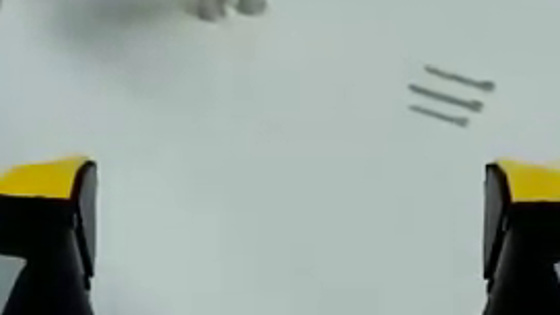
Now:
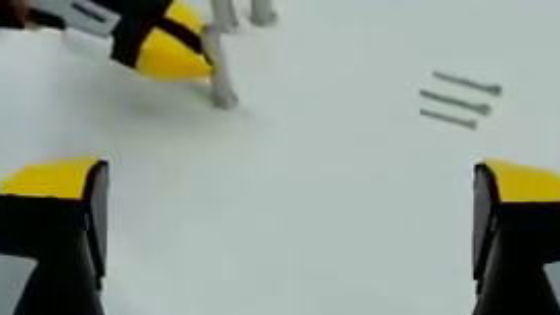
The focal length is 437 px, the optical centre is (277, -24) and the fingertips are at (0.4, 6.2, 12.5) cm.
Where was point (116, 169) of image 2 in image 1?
[103, 169]
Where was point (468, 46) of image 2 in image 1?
[459, 41]
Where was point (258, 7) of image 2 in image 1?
out of view
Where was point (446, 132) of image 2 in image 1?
[437, 129]
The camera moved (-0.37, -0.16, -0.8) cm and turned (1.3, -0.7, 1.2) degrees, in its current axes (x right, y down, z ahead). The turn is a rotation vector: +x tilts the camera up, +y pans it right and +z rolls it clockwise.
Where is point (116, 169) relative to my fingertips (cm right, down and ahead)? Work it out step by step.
In image 1: (103, 169)
Lens distortion: too large to triangulate
Depth ≈ 24.8 cm
Right of the camera ≈ -10.4 cm
Down from the camera ≈ 12.5 cm
Offset = (right, down, depth) - fingertips = (-10.4, 12.5, 24.8) - (0.4, 6.2, 12.5) = (-10.8, 6.3, 12.3) cm
Between the fingers? no
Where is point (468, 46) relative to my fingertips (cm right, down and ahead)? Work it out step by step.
In image 1: (459, 41)
Lens distortion: too large to triangulate
Depth ≈ 32.4 cm
Right of the camera ≈ 15.3 cm
Down from the camera ≈ 5.6 cm
Offset = (right, down, depth) - fingertips = (15.3, 5.6, 32.4) - (0.4, 6.2, 12.5) = (14.9, -0.6, 19.9) cm
Between the fingers? no
